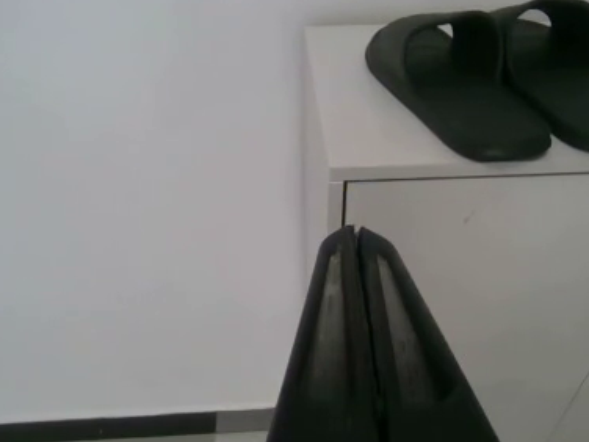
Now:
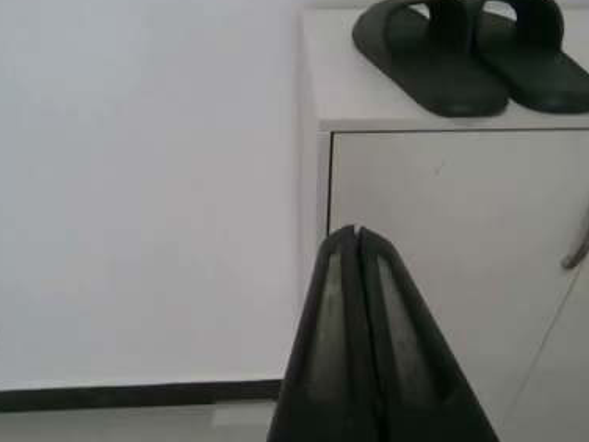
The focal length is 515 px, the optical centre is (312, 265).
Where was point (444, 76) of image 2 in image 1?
[474, 110]
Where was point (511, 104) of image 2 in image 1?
[553, 142]
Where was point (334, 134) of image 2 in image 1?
[348, 182]
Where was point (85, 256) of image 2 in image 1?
[75, 288]
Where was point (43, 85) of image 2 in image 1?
[22, 110]
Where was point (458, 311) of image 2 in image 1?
[484, 364]
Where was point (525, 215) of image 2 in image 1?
[565, 264]
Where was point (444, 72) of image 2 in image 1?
[474, 106]
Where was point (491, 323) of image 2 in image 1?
[520, 375]
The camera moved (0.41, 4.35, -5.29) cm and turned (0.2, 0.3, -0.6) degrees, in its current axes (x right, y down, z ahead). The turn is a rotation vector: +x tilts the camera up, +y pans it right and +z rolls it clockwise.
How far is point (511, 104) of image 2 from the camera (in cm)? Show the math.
Match in image 1: (553, 142)
Lens distortion: small
Corrected for the turn = (553, 142) rotated by (-0.2, -0.3, 0.6) degrees = (551, 147)
Disparity in y = 147 - 104 = 43 px
Pixels from centre = 147 - 265 = -118 px
Depth = (focal length · move down - pixels from centre · move ahead) / disparity = (515 · 4.35 - (-118) · (-5.29)) / 43 = (2240.25 - 624.22) / 43 = 1616.03 / 43 = 37.6 cm
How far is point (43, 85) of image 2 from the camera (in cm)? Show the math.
Match in image 1: (22, 110)
Lens distortion: small
Corrected for the turn = (22, 110) rotated by (-0.2, -0.3, 0.6) degrees = (20, 108)
Disparity in x = 20 - 43 = -23 px
Pixels from centre = 20 - 312 = -292 px
Depth = (focal length · move right - pixels from centre · move ahead) / disparity = (515 · 0.41 - (-292) · (-5.29)) / (-23) = (211.15 - 1544.68) / (-23) = -1333.53 / (-23) = 58.0 cm
